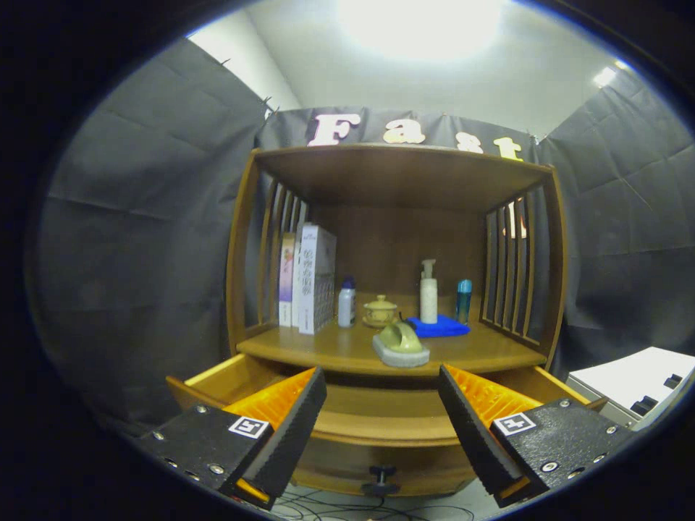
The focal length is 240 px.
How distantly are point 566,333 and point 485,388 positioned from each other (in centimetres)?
124.6

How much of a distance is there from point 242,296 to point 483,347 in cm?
44.4

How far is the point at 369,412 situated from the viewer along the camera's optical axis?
1.015 ft

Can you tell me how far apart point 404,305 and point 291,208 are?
421mm

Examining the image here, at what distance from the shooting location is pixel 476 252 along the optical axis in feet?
2.02

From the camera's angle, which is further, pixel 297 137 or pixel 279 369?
pixel 297 137

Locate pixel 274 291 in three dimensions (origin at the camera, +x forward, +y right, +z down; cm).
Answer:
(49.1, -16.0, 7.4)

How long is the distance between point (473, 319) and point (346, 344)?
1.373 feet

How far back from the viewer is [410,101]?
175.4 cm

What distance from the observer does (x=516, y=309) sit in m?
0.40

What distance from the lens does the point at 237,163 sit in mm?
1001

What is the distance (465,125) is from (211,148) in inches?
57.39

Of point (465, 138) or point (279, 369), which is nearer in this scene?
point (279, 369)

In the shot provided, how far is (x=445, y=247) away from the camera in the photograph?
0.63 meters

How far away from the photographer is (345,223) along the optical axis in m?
0.68

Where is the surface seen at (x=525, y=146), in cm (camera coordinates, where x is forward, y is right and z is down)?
(107.3, 114.9, -91.9)

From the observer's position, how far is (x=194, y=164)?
0.76m

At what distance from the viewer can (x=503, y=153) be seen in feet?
3.56

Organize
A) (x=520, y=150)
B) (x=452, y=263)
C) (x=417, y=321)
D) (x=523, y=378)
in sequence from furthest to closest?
(x=520, y=150), (x=452, y=263), (x=417, y=321), (x=523, y=378)

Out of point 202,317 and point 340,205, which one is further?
point 202,317

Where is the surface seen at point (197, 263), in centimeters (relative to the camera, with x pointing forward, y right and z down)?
(79.4, -59.3, 0.7)

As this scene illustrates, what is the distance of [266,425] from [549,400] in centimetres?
38.0

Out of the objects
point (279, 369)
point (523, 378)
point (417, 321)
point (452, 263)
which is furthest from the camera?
point (452, 263)
